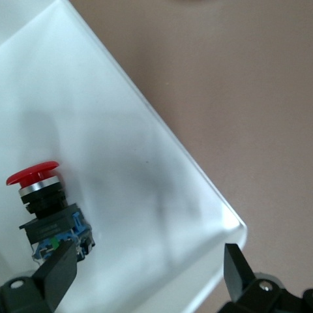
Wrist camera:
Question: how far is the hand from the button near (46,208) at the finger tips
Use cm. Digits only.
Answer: 9.4

